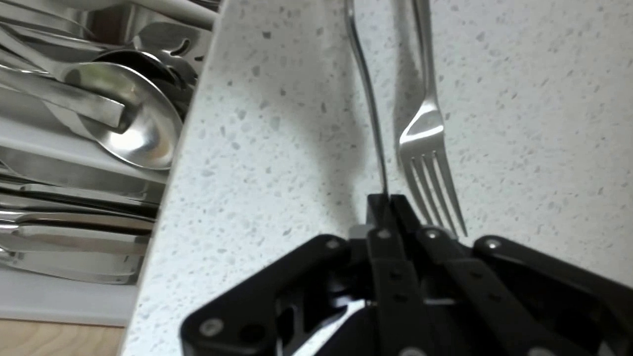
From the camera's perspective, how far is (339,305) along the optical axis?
0.124 meters

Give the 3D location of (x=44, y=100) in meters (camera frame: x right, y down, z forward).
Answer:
(-0.181, -0.052, 0.240)

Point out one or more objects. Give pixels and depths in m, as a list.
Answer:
- silver fork (429, 133): 0.179 m
- thin silver spoon (368, 93): 0.164 m

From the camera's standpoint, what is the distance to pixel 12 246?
0.272 meters

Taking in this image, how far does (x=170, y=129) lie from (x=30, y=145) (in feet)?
0.280

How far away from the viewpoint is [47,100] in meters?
0.240

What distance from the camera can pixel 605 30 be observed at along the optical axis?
0.668 feet

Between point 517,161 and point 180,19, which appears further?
point 180,19

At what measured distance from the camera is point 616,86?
221 millimetres

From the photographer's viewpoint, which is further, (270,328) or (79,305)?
(79,305)

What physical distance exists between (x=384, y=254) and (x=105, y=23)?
0.247 meters

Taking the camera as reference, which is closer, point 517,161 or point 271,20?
point 271,20

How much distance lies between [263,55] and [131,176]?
164 mm

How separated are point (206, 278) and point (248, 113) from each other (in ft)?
0.259

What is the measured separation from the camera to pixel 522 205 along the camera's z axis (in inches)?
8.79

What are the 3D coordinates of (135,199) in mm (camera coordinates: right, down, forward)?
(-148, 17, 293)

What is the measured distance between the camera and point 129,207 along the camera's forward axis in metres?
0.296

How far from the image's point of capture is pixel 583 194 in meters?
0.239
